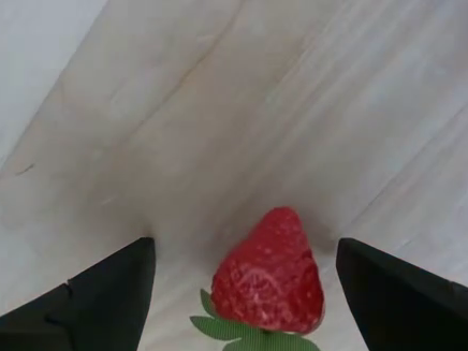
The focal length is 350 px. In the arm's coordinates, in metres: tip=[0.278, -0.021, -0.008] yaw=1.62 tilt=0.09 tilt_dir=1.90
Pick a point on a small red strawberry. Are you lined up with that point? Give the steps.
Small red strawberry: at (267, 291)
Spot straight below the gripper: (248, 257)
Offset right in the image ≈ 0.003 m
Offset up in the image ≈ 0.000 m
Image right, in the arm's axes = (cos(yaw), sin(yaw)) = (cos(1.62), sin(1.62)) = (-0.049, 0.999)
Image up, in the arm's axes = (-sin(yaw), cos(yaw)) = (-0.999, -0.049)
Move = offset right * image right + offset up * image up = 0.003 * (-0.049, 0.999) + 0.000 * (-0.999, -0.049) = (0.000, 0.003) m
Goal = tip + move = (0.278, -0.021) + (0.000, 0.003) = (0.278, -0.018) m
Length of the move = sqrt(0.000^2 + 0.003^2) = 0.003 m
Lined up (within 0.02 m)? 0.003 < 0.02, so yes
